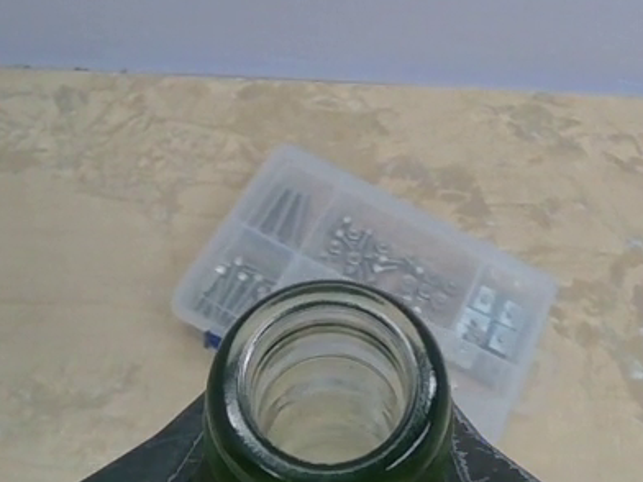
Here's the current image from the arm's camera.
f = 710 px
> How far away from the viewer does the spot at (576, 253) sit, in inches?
about 19.7 in
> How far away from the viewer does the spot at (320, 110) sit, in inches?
about 21.1 in
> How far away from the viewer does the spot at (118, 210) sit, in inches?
about 18.7 in
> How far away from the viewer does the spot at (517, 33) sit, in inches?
about 20.9 in
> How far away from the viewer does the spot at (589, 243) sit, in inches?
about 20.0 in
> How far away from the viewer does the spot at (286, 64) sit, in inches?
about 21.5 in
